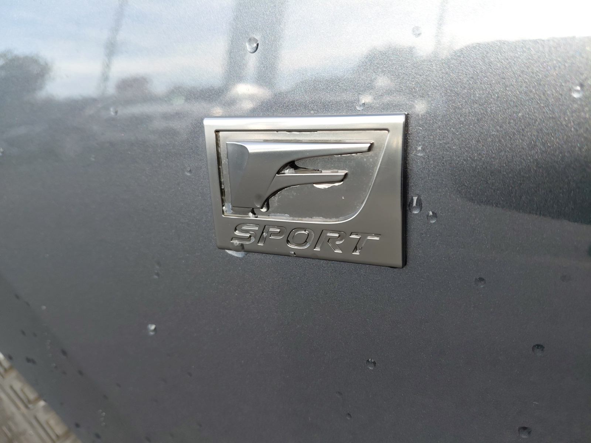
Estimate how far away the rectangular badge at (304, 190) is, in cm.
14.0
